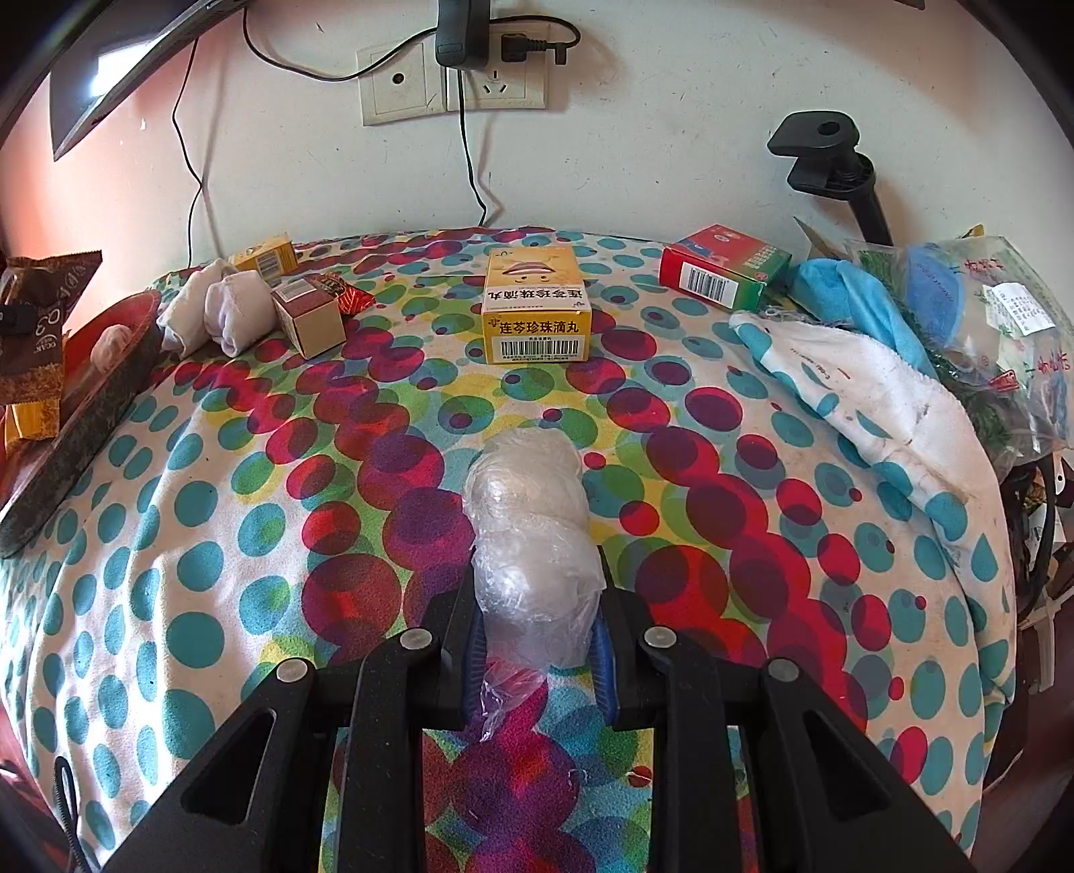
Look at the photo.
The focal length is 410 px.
### What does the small yellow box at <535, 307> measure across?
~5.0cm

### Say which is more distant from the camera: the dotted cloth or the small yellow box at <535, 307>.
the small yellow box

